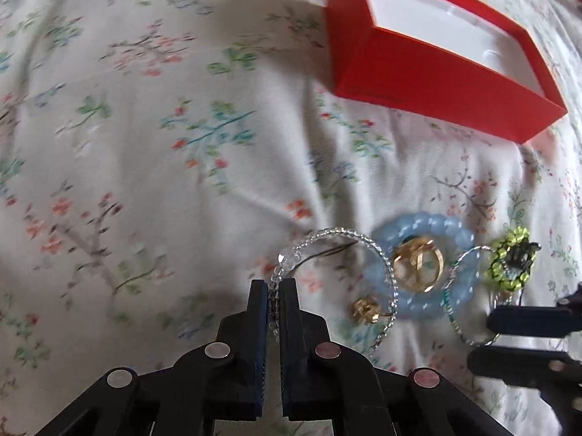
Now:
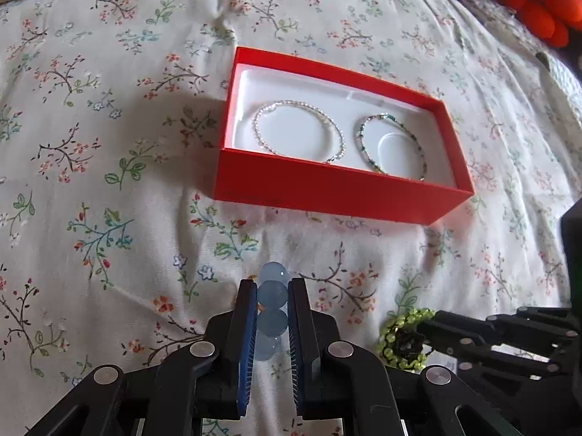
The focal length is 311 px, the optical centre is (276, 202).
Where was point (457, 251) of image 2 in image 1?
[549, 169]
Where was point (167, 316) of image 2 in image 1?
[304, 224]
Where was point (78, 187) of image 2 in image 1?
[172, 80]
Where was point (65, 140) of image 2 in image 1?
[145, 36]
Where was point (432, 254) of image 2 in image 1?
[530, 171]
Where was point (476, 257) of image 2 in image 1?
[563, 179]
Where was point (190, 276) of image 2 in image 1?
[326, 175]
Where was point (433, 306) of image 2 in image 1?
[536, 222]
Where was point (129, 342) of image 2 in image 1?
[257, 261]
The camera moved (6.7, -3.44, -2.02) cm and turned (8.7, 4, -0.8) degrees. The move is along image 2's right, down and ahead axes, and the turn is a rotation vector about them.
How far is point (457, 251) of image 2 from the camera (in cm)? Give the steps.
In image 1: (549, 169)
Lens distortion: too large to triangulate
Depth ~ 22.9 cm
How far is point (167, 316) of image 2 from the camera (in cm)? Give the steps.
In image 1: (304, 224)
Lens distortion: too large to triangulate
Depth ~ 16.4 cm
